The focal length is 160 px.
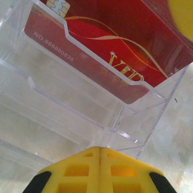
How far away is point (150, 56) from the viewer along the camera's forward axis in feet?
0.29

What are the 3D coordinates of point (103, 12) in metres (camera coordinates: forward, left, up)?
(0.078, -0.003, 0.041)

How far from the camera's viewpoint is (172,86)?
0.18 meters

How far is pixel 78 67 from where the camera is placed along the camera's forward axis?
0.11 m

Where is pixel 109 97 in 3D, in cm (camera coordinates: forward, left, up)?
(15.1, -1.2, -0.1)

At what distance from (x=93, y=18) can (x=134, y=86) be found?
0.05 meters

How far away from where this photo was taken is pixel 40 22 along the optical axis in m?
0.09

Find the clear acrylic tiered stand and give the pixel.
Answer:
(73, 116)

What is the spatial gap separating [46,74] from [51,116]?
0.04 meters

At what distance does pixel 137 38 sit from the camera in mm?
83

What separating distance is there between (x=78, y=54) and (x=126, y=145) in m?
0.10

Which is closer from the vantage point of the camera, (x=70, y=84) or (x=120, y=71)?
(x=120, y=71)

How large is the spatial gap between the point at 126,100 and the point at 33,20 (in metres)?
0.08

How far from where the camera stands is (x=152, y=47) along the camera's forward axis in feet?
0.28

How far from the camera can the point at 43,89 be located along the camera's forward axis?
12.9cm

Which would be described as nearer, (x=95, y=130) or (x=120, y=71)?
(x=120, y=71)

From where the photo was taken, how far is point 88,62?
10.1cm

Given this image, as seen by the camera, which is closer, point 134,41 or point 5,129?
point 134,41
